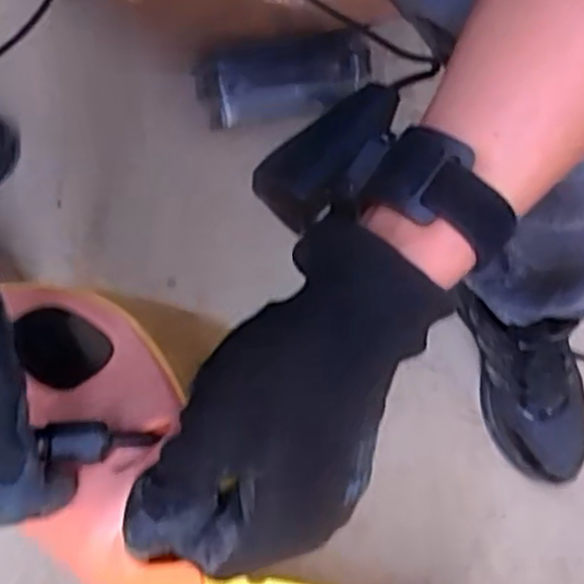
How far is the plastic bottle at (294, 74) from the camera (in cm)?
81.7
